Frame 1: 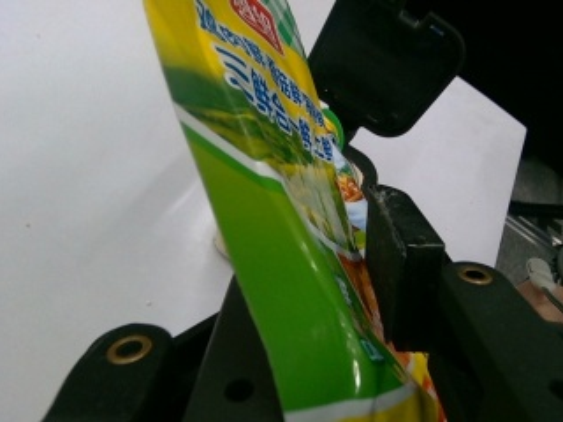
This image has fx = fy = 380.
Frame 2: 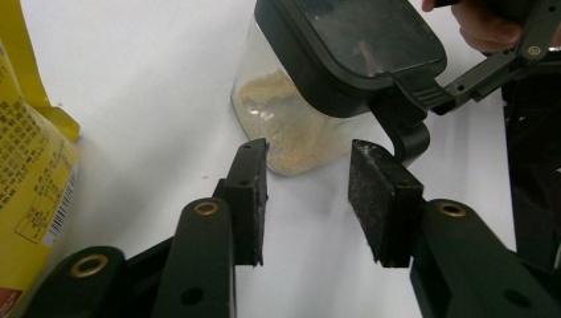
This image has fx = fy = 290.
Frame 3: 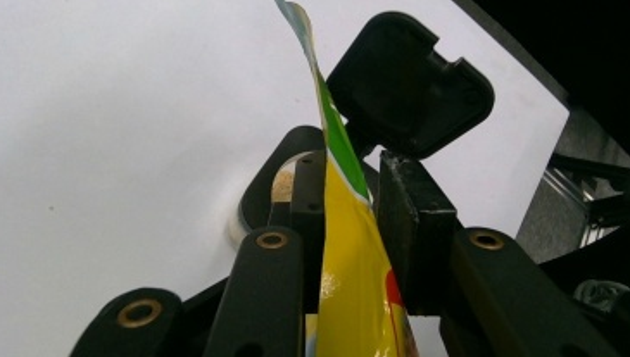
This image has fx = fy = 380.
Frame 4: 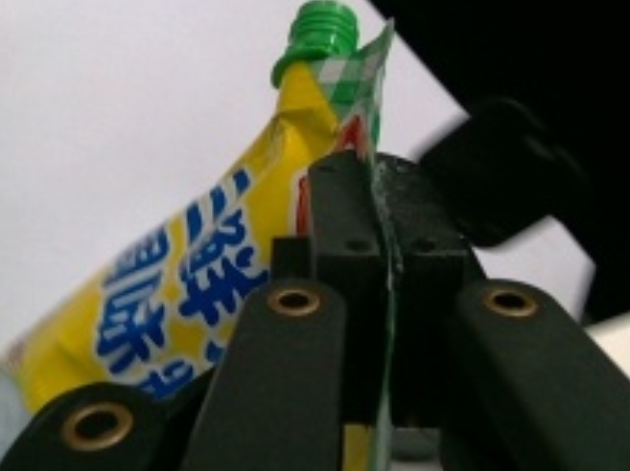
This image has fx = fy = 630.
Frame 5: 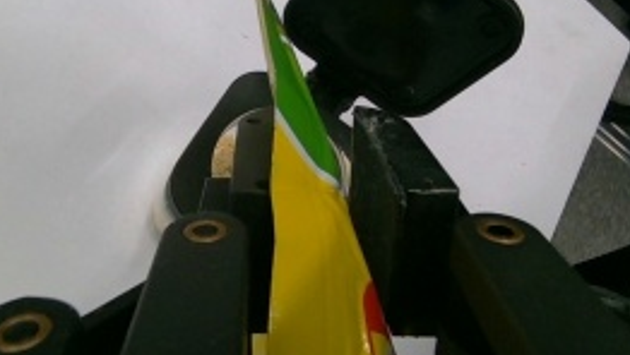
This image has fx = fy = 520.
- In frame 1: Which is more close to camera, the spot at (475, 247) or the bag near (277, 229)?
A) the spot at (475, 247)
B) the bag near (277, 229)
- B
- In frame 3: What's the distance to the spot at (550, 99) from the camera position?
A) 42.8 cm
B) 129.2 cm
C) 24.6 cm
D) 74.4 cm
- A
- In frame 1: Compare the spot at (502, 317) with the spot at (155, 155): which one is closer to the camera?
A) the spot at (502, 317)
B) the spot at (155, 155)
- A
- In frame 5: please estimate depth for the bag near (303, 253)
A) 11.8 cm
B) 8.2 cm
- B
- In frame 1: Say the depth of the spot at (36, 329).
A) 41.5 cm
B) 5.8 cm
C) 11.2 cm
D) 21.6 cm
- D
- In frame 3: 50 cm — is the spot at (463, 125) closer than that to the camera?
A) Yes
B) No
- A
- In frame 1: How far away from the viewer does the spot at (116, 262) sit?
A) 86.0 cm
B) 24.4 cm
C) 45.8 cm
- B
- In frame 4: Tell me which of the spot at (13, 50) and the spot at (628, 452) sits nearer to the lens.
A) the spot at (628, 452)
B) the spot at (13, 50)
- A
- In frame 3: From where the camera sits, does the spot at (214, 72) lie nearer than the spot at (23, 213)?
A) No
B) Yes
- A
